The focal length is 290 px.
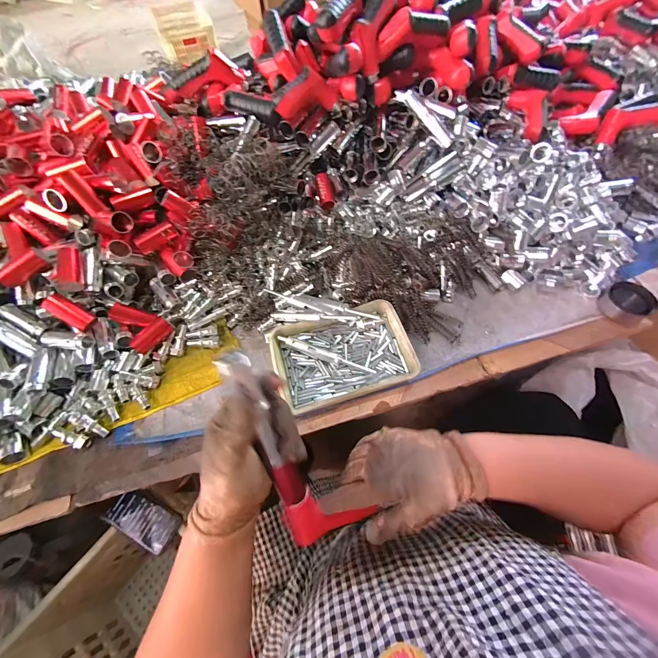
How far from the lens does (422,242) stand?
523mm

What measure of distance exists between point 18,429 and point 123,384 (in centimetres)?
14.0

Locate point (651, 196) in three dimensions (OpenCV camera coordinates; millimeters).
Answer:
(656, -271, 596)

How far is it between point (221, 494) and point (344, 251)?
1.290ft

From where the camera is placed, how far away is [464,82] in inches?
21.37

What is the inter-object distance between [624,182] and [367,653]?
2.738 ft

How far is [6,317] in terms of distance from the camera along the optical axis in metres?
0.426

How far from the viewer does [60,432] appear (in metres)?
0.417

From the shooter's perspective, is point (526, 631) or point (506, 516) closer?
point (526, 631)

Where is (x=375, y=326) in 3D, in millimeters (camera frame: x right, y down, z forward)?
(76, -4, 479)

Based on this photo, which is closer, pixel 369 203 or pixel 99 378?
pixel 99 378

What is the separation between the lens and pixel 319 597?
0.871 ft

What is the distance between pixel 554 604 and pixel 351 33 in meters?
0.770

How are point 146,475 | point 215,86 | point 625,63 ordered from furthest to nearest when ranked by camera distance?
point 625,63 → point 215,86 → point 146,475

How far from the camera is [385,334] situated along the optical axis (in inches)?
18.63

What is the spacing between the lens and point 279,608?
0.415 metres

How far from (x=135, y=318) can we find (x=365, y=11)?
0.645 m

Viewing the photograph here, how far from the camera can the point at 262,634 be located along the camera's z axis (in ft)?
1.384

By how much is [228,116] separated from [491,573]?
0.796 meters

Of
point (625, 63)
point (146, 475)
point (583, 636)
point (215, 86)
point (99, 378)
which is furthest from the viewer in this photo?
point (625, 63)

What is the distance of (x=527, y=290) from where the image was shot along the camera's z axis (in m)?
0.528

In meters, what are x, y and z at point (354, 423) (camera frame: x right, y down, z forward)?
(0.070, 0.259, 0.797)

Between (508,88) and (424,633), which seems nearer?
(424,633)
